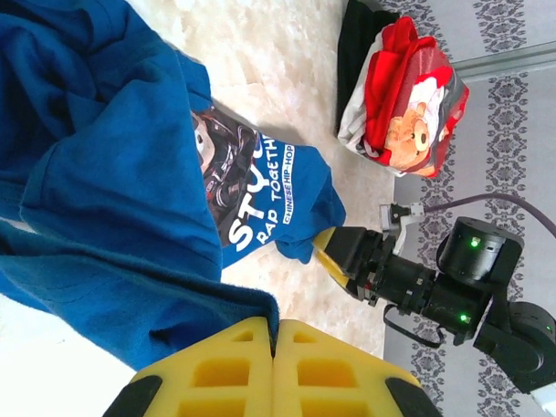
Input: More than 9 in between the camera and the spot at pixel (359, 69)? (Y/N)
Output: Y
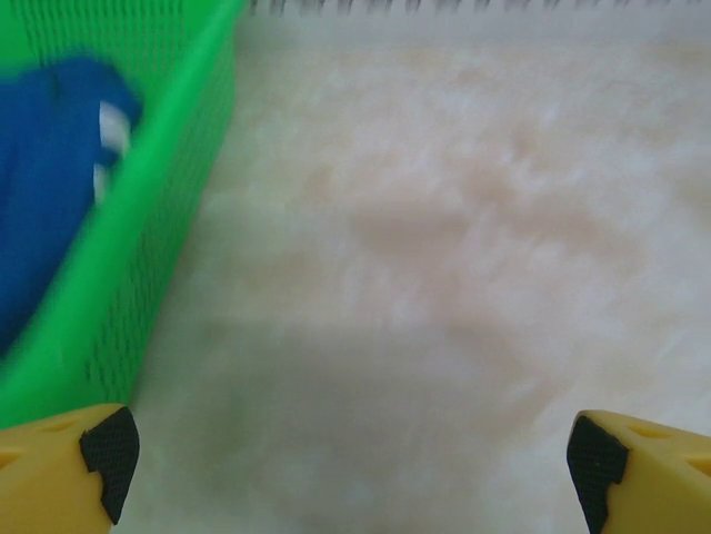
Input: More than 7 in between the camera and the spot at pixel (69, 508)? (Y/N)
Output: N
